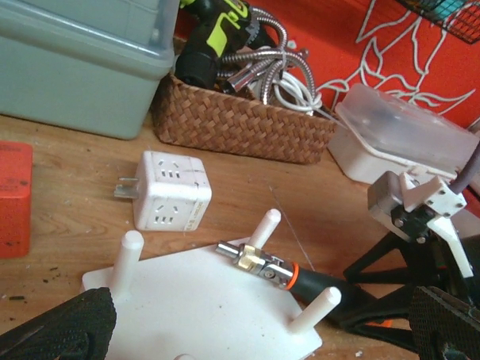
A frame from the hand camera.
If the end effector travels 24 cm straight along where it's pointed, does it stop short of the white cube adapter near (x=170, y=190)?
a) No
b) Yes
a) No
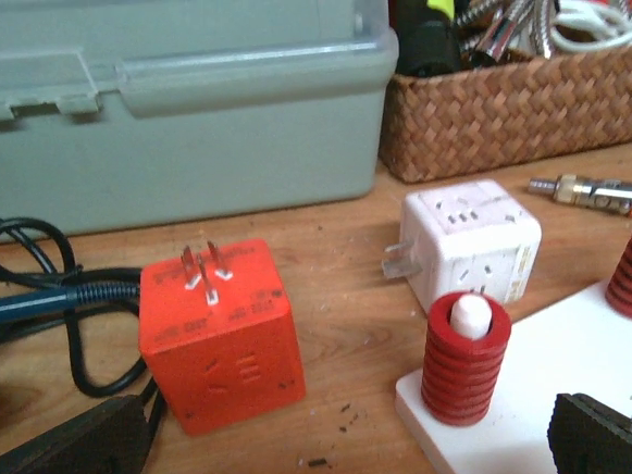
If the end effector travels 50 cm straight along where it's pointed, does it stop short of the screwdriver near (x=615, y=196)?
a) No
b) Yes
a) No
